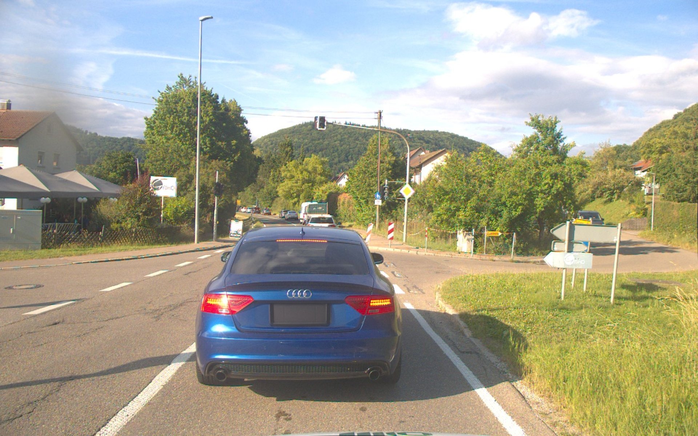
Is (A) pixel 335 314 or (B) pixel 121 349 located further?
(B) pixel 121 349

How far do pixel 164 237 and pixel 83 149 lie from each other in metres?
31.0

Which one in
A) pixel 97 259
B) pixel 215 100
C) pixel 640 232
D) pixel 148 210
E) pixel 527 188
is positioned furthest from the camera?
pixel 215 100

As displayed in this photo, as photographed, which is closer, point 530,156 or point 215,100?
point 530,156

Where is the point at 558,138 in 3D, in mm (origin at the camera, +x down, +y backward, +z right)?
(-3590, -28945, 10058)

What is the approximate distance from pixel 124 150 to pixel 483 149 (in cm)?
3334

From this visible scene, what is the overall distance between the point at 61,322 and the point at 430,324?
17.8 ft

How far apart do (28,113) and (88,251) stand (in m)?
36.3

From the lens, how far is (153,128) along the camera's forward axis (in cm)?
7110

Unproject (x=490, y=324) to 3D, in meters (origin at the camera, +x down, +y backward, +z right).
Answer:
(1.46, -8.14, 1.88)

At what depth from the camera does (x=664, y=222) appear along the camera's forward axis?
43045mm

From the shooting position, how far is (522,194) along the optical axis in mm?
26572

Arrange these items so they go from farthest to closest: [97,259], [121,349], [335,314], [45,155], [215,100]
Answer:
[215,100], [45,155], [97,259], [121,349], [335,314]

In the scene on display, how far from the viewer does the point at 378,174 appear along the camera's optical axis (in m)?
51.6

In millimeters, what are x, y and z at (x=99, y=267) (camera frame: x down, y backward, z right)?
(1570, -18254, -7956)

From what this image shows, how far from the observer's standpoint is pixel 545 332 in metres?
7.72

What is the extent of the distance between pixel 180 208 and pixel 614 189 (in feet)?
168

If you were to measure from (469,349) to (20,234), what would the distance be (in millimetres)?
21240

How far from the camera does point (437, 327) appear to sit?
8242 millimetres

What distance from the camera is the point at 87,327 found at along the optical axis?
8139mm

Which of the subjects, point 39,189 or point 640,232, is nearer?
point 39,189

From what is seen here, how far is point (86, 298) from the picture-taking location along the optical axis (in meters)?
11.3

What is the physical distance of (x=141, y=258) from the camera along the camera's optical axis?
2127cm
